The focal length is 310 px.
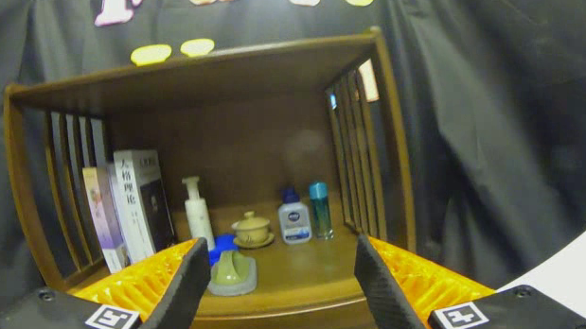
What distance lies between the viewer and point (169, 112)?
2.214ft

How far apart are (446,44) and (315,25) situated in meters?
0.666

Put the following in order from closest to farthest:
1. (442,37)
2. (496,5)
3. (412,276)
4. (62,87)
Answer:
(412,276)
(62,87)
(496,5)
(442,37)

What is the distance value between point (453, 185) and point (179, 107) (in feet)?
3.313

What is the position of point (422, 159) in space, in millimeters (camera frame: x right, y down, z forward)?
(572, -11, 1292)

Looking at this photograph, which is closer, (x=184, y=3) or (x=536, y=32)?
(x=536, y=32)

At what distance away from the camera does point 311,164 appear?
0.716 metres

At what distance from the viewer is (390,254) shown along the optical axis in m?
0.132

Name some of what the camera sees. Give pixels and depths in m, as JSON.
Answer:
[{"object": "saucer", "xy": [255, 245], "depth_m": 0.614}, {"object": "blue cap", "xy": [290, 196], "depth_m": 0.625}]

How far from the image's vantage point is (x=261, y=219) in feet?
2.108

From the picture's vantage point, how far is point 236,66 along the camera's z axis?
39.4 centimetres

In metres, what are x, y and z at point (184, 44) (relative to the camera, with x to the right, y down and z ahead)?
(-0.499, -0.610, 1.247)

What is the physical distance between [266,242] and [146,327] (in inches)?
22.32

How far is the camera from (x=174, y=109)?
664 millimetres

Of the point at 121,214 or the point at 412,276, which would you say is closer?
the point at 412,276

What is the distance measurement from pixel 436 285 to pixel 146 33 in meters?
1.511

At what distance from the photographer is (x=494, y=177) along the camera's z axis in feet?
2.862

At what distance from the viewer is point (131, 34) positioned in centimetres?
117.0
